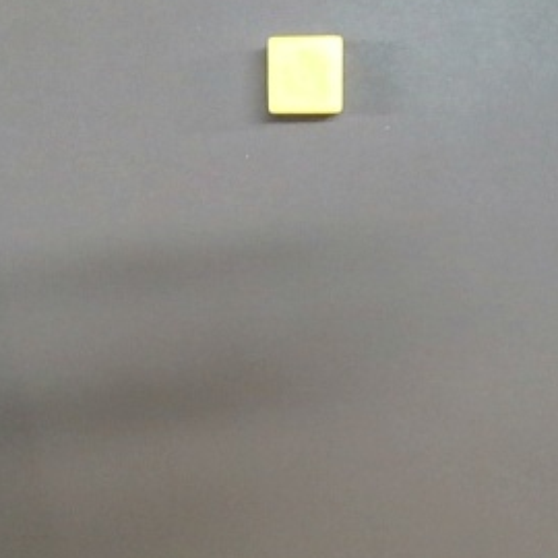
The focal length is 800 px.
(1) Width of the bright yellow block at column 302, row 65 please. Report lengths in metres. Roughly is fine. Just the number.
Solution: 0.05
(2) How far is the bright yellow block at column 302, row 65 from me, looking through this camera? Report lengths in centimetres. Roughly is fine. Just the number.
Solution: 54
